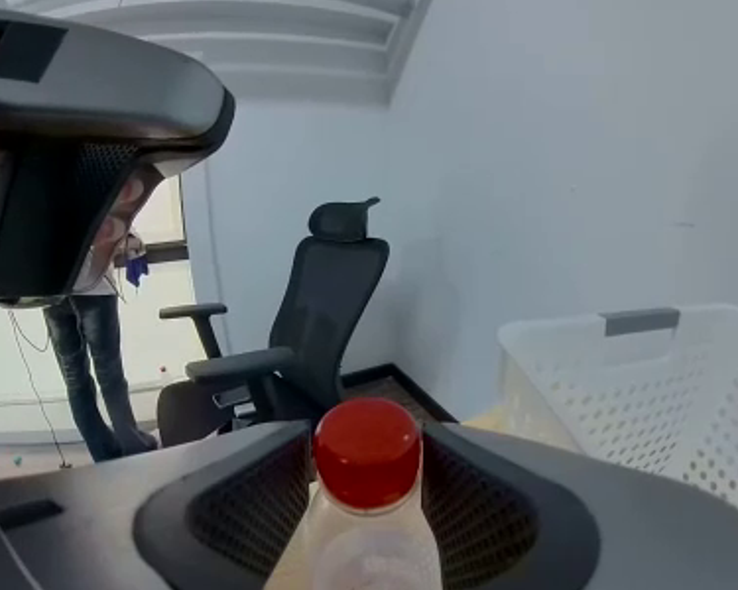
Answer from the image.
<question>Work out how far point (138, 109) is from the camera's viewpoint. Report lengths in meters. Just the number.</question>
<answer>0.059</answer>
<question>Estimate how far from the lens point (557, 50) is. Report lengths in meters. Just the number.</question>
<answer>0.588</answer>
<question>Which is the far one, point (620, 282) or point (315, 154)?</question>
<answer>point (315, 154)</answer>
